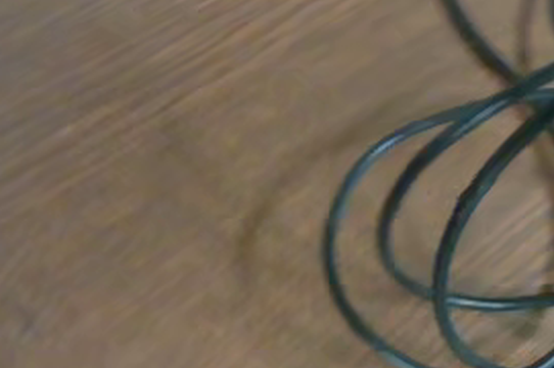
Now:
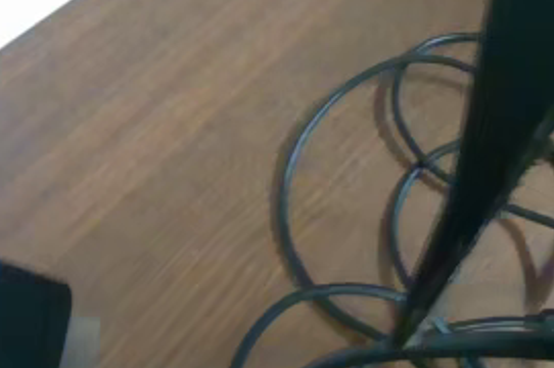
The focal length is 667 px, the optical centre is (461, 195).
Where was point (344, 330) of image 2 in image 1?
[472, 56]
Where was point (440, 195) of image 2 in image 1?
out of view
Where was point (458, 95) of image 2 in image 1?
out of view
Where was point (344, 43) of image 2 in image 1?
out of view
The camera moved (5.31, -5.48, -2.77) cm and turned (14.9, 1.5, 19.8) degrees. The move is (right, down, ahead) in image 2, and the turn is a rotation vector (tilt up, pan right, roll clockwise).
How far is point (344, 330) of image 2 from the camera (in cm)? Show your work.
Same point in image 1: (472, 56)
Lens distortion: small
Without the rotation = (472, 56) rotated by (-14.9, -1.5, -19.8) degrees = (437, 235)
Parallax in y = 235 - 330 = -95 px
Pixels from centre = 235 - 195 = 40 px
Depth = (focal length * move down - pixels from centre * move ahead) / parallax = (667 * (-5.48) - 40 * (-2.77)) / (-95) = (-3655.16 - (-110.8)) / (-95) = -3544.36 / (-95) = 37.3 cm
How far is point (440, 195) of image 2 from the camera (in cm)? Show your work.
Same point in image 1: out of view, so can't triangulate
Estimated depth ≈ 42.3 cm
